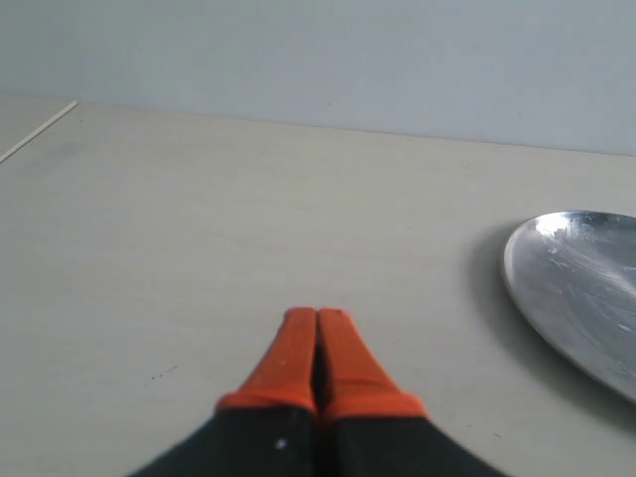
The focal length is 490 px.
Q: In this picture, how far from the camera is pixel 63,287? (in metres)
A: About 0.374 m.
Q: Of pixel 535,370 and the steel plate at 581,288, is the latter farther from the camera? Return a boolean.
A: true
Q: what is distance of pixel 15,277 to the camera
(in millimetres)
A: About 379 mm from the camera.
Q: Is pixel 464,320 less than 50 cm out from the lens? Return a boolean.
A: true
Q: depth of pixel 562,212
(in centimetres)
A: 48.6 cm.
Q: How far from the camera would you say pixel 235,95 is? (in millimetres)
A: Pixel 235,95 sits about 649 mm away.
